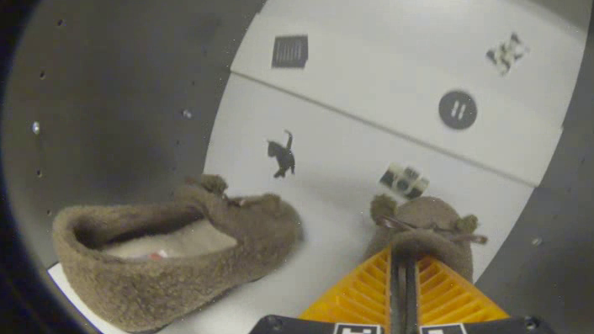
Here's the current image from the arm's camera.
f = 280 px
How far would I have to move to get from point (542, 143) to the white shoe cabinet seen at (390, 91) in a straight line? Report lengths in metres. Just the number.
0.159
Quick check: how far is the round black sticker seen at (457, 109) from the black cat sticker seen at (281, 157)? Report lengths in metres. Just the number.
0.171
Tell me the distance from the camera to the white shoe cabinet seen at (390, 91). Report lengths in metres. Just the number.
0.221
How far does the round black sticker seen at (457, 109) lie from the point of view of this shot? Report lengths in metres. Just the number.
0.204
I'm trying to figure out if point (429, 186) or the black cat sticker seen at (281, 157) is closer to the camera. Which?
point (429, 186)
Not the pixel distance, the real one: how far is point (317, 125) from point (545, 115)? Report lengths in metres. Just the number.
0.221
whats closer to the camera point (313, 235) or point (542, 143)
point (542, 143)
